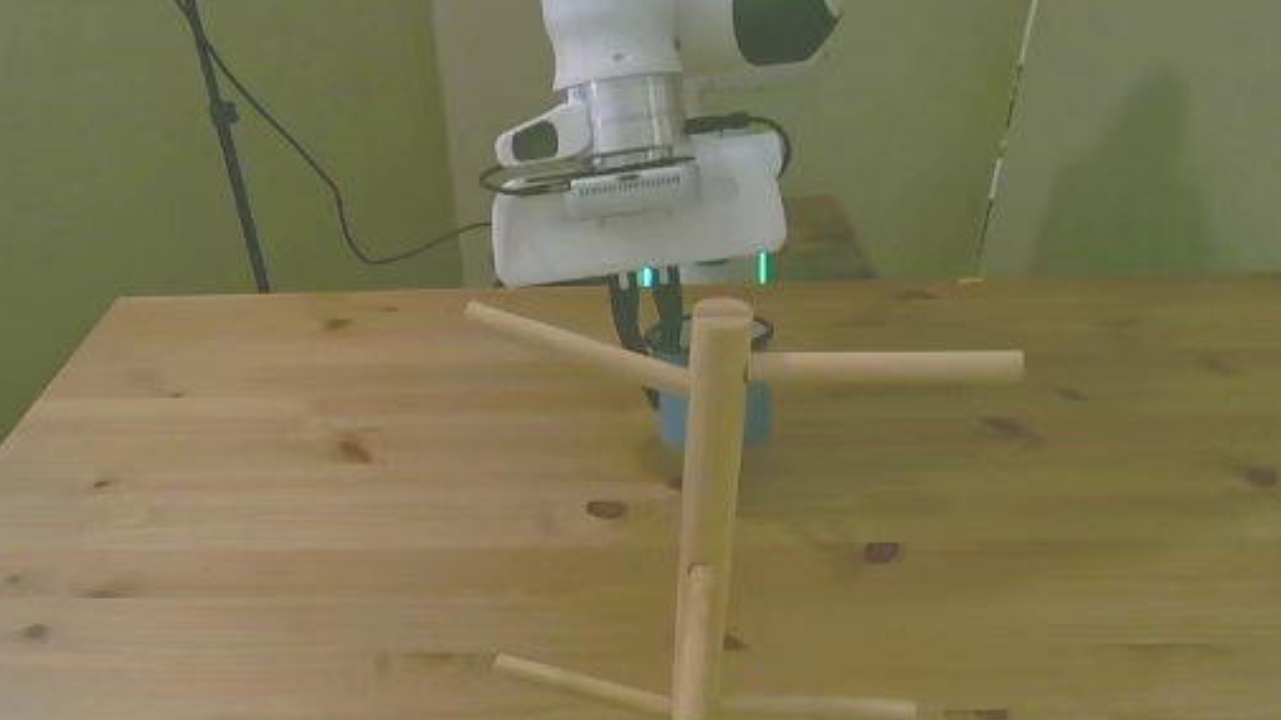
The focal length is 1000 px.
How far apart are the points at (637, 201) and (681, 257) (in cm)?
4.7
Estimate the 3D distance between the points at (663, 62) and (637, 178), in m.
0.075
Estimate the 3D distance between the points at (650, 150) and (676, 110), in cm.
3.1
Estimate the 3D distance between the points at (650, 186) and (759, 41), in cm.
12.1
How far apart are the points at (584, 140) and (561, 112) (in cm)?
2.4
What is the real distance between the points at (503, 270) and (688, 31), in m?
0.207
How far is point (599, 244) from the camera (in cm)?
67.3
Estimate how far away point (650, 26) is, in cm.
63.2
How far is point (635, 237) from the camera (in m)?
0.671
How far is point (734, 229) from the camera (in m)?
0.665
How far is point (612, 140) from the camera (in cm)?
63.6
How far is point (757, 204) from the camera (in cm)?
66.1
